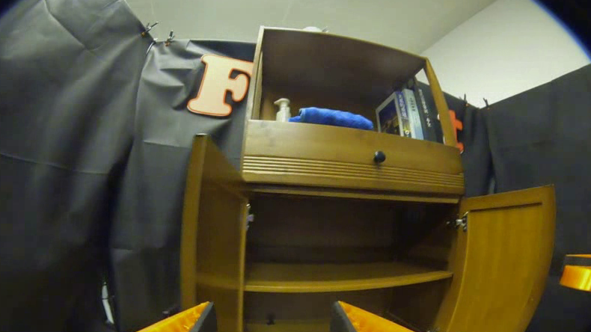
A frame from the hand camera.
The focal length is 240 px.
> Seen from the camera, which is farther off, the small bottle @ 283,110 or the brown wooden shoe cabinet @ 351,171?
The small bottle.
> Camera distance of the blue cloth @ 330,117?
517mm.
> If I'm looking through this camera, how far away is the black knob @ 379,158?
464mm.
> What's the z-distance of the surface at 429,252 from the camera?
559mm.
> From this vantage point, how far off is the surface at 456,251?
454mm.
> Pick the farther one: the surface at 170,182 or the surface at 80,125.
The surface at 170,182.
